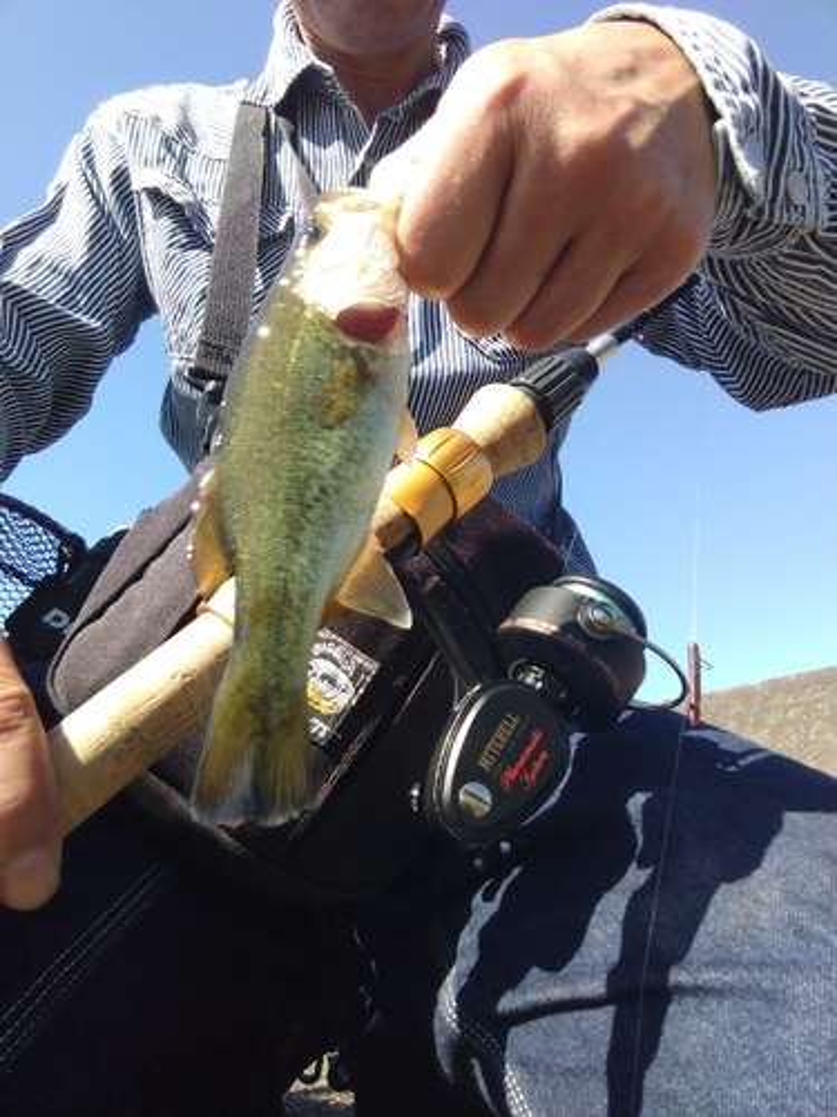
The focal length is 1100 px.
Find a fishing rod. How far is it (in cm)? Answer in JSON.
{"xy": [400, 535], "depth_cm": 47.2}
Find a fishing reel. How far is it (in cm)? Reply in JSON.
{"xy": [536, 707], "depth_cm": 48.4}
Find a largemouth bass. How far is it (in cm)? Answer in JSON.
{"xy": [300, 497], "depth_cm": 40.8}
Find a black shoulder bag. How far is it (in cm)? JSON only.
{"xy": [347, 655], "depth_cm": 52.6}
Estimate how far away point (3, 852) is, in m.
0.410
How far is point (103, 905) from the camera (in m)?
0.511
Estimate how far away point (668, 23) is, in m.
0.438
